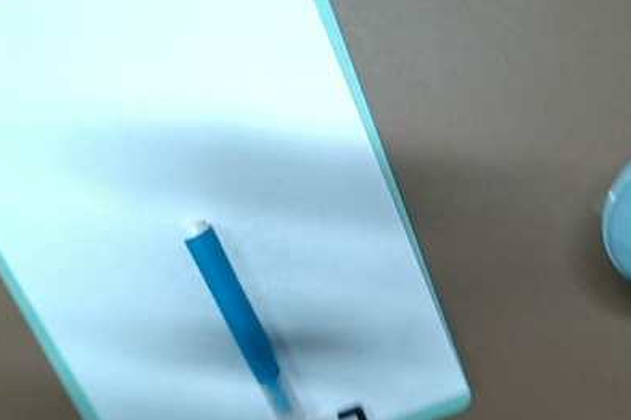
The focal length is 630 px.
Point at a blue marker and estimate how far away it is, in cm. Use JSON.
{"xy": [203, 245], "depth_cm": 33.1}
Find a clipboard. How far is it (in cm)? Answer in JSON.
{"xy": [150, 81], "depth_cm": 31.8}
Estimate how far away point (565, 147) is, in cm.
32.9
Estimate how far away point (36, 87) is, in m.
0.319
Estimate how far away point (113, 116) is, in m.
0.324
